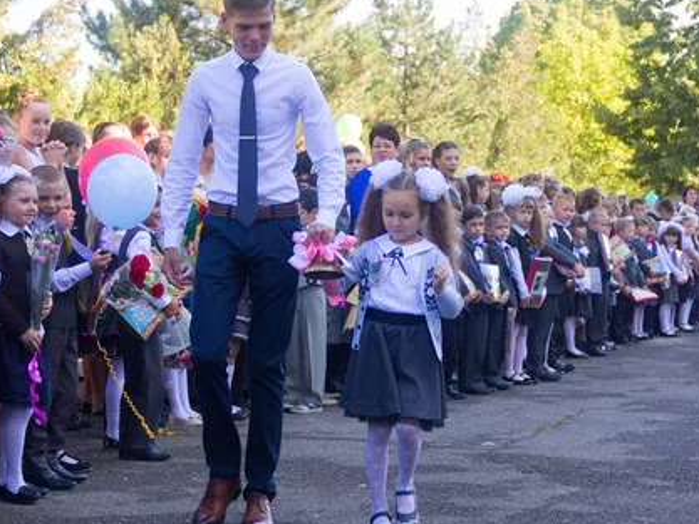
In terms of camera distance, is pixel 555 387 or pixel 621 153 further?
pixel 621 153

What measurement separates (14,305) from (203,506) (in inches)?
59.1

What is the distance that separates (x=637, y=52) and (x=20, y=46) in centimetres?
1907

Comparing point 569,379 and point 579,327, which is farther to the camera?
point 579,327

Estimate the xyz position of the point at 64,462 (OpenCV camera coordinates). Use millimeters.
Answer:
(-1580, 1116, 7772)

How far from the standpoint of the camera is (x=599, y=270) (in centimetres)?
1629

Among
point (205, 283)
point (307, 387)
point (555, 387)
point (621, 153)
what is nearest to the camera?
point (205, 283)

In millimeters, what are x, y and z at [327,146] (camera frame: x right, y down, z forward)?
(-100, -532, 6445)

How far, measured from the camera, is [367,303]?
6546 millimetres

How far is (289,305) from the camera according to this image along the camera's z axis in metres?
6.35

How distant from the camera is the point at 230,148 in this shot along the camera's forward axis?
6.31 metres

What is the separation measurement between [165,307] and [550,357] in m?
7.23

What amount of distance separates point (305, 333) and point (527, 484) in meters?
3.65

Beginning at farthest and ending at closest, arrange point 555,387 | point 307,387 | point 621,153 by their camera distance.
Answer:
point 621,153 > point 555,387 > point 307,387

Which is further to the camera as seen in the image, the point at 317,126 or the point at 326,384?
the point at 326,384

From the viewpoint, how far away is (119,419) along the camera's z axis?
865cm

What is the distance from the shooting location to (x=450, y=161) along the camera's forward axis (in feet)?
39.6

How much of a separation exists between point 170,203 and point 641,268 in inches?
524

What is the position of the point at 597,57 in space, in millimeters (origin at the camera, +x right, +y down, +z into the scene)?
(10272, -8467, 58047)

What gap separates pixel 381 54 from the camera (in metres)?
42.6

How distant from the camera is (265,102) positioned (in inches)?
248

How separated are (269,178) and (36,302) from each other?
4.94 feet

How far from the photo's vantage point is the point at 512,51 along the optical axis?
60310 millimetres
